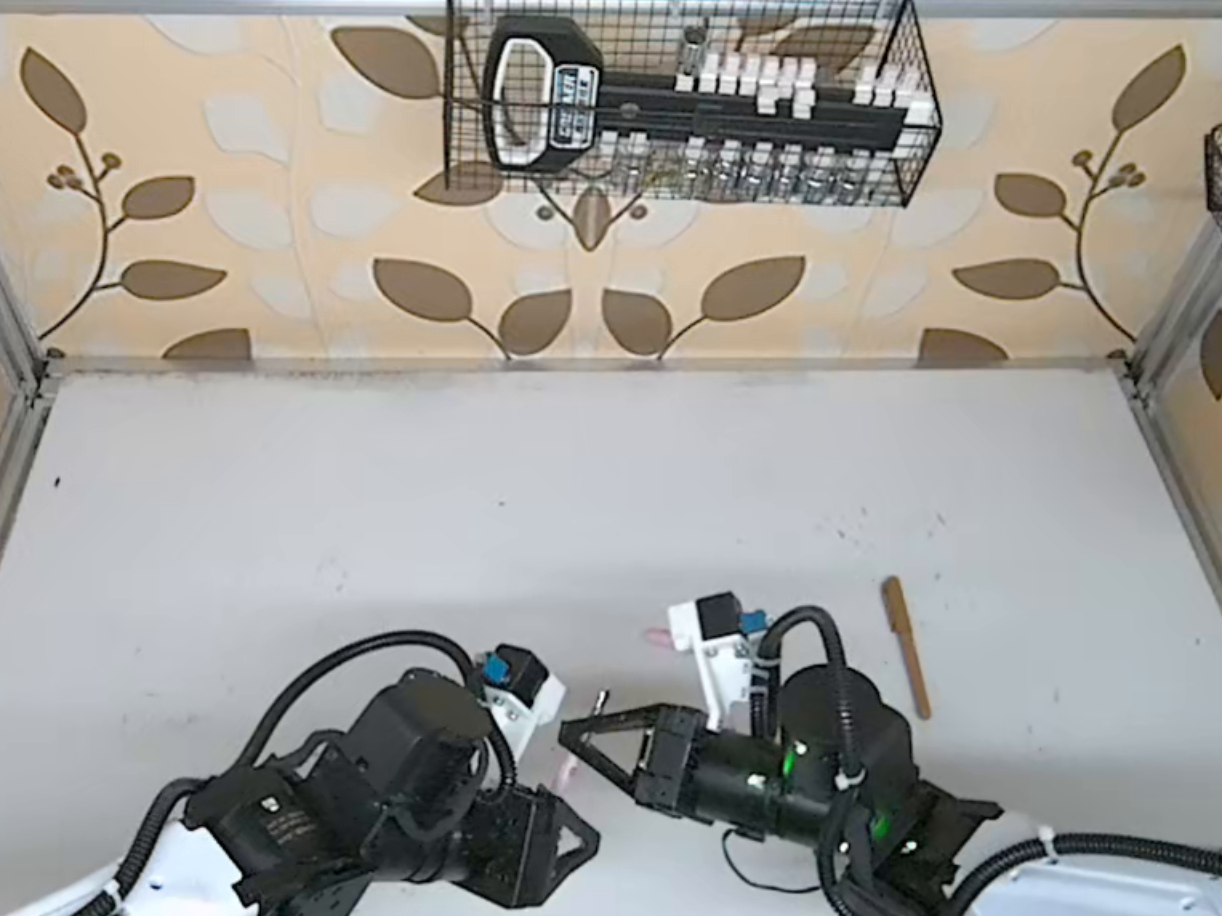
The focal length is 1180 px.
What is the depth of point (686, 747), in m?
0.71
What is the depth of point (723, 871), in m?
0.73
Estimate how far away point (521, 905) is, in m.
0.68
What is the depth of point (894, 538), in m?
1.08
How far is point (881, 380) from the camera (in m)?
1.22
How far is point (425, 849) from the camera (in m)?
0.66
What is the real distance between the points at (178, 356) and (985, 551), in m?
0.84
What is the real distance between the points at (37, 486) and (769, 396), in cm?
73.5
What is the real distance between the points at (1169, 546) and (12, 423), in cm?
115.4
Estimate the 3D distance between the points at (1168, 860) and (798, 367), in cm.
76.7
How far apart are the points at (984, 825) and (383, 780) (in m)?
0.33
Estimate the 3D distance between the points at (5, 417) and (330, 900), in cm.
85.7
